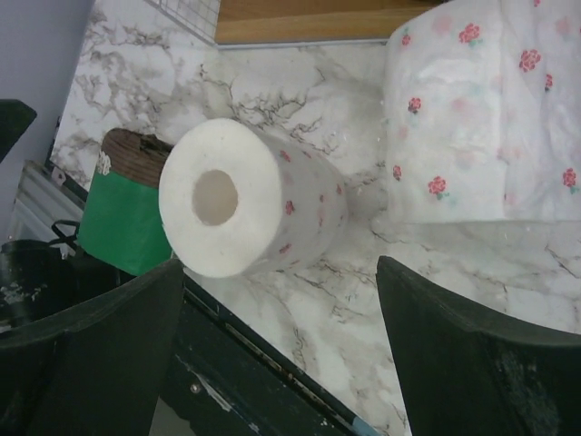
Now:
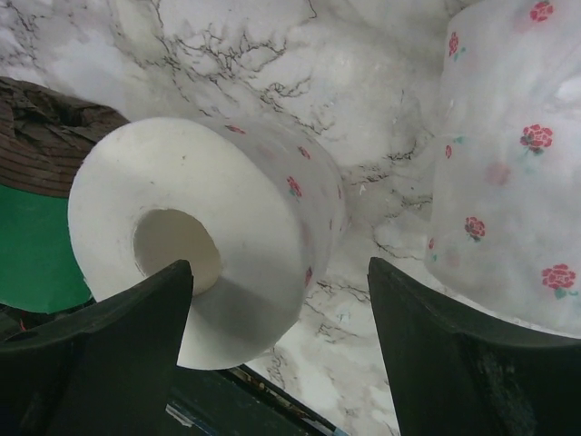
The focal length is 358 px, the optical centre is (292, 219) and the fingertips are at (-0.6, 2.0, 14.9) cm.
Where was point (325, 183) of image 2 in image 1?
[319, 174]
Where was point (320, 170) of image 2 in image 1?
[317, 167]
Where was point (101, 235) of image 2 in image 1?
[175, 193]
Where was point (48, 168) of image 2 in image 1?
[154, 169]
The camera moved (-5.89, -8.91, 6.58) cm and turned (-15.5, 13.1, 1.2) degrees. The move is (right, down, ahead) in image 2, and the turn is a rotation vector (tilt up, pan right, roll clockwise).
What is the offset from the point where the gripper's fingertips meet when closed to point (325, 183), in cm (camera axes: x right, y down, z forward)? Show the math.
Same point in image 1: (319, 174)
Lens distortion: small
Without the rotation = (319, 174) rotated by (15.5, -13.1, -1.2) degrees = (233, 68)
Parallax in y = 68 - 183 = -115 px
Pixels from centre = 68 - 219 = -151 px
Depth = (focal length · move down - pixels from centre · move ahead) / parallax = (358 · (-8.91) - (-151) · 6.58) / (-115) = (-3189.78 - (-993.58)) / (-115) = -2196.2 / (-115) = 19.1 cm
Right of the camera = (x - centre x) · depth / focal length = (325 - 292) · 19.1 / 358 = 1.8 cm
Down from the camera = (y - centre y) · depth / focal length = (183 - 219) · 19.1 / 358 = -1.9 cm
From the fingertips = (right, down, depth) - fingertips = (1.8, -1.9, 19.1) - (-0.6, 2.0, 14.9) = (2.4, -3.9, 4.2) cm
Is that point where the fingertips would close? no
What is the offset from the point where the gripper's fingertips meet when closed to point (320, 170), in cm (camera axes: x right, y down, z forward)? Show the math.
Same point in image 1: (317, 167)
Lens distortion: small
Without the rotation = (317, 167) rotated by (15.5, -13.1, -1.2) degrees = (230, 60)
Parallax in y = 60 - 170 = -110 px
Pixels from centre = 60 - 219 = -159 px
Depth = (focal length · move down - pixels from centre · move ahead) / parallax = (358 · (-8.91) - (-159) · 6.58) / (-110) = (-3189.78 - (-1046.22)) / (-110) = -2143.56 / (-110) = 19.5 cm
Right of the camera = (x - centre x) · depth / focal length = (320 - 292) · 19.5 / 358 = 1.5 cm
Down from the camera = (y - centre y) · depth / focal length = (170 - 219) · 19.5 / 358 = -2.7 cm
From the fingertips = (right, down, depth) - fingertips = (1.5, -2.7, 19.5) - (-0.6, 2.0, 14.9) = (2.1, -4.7, 4.6) cm
Is that point where the fingertips would close? no
